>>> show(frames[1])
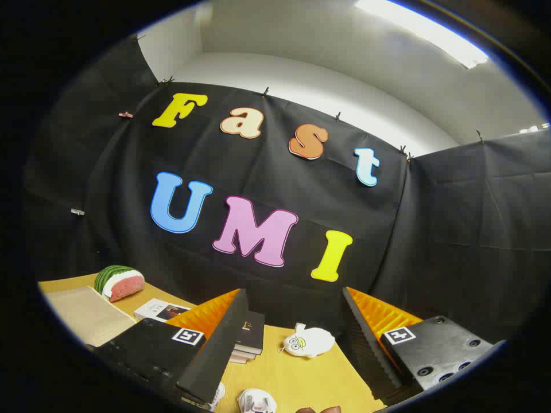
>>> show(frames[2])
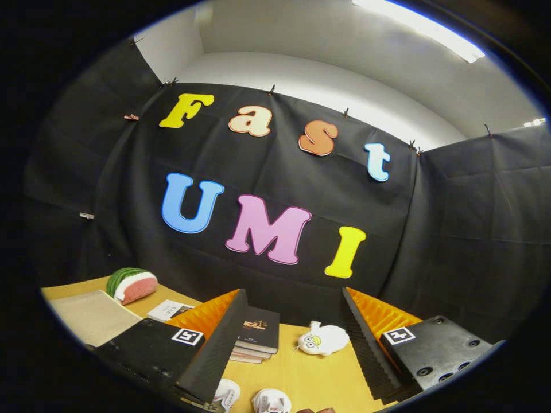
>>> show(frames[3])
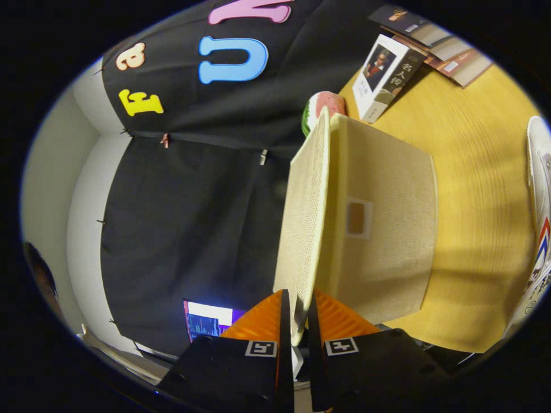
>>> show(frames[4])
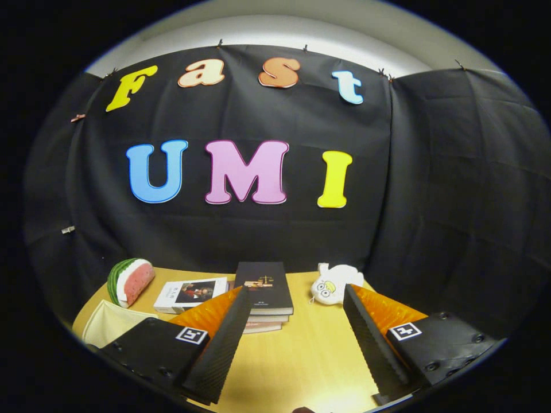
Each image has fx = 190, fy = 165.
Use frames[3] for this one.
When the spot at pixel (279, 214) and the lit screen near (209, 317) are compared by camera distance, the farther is the spot at pixel (279, 214).
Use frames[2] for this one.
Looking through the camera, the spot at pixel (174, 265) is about 80cm away.
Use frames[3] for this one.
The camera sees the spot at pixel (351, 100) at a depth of 49cm.
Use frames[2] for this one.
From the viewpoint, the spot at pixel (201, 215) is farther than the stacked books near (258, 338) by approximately 45cm.
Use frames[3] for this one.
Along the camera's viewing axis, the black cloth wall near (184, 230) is 108cm out.
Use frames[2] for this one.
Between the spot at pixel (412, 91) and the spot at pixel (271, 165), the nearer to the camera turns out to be the spot at pixel (271, 165).
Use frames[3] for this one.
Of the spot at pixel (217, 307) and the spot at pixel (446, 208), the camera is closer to the spot at pixel (446, 208).
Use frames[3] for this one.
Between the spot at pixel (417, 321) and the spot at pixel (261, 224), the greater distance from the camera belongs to the spot at pixel (261, 224).
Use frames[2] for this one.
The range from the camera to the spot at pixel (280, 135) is 94cm.
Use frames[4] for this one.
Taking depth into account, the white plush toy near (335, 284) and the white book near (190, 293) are 47cm apart.
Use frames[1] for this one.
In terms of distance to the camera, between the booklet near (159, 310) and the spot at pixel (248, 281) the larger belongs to the spot at pixel (248, 281).
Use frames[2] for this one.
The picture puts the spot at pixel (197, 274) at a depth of 80cm.
